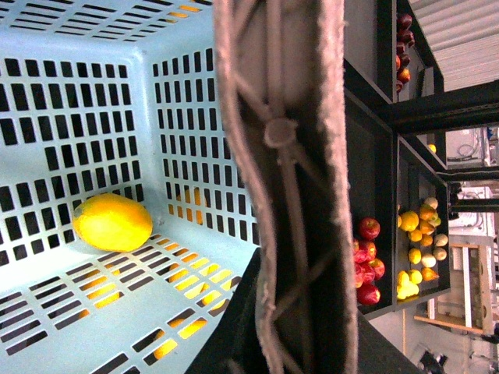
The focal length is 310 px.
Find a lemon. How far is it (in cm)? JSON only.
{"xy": [111, 222], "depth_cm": 28.6}
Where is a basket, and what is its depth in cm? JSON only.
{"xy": [79, 102], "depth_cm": 28.4}
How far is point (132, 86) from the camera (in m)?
0.32
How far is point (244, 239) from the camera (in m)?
0.30
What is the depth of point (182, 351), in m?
0.21
